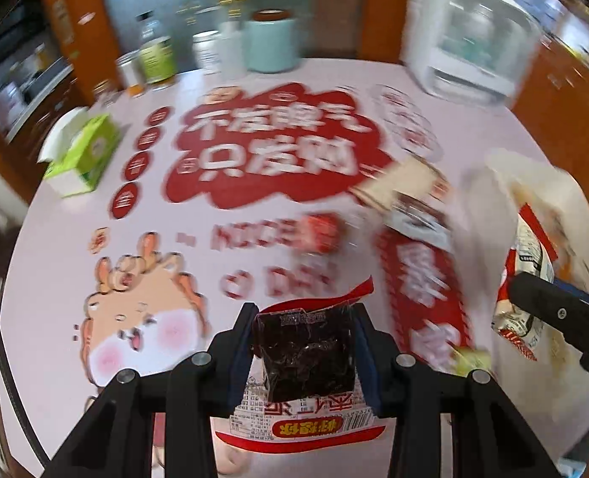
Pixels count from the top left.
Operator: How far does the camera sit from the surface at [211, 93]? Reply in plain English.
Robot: 17.2 in or so.
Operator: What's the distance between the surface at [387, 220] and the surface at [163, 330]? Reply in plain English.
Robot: roughly 10.5 in
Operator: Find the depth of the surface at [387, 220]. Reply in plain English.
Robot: It's roughly 11.0 in from the lens.
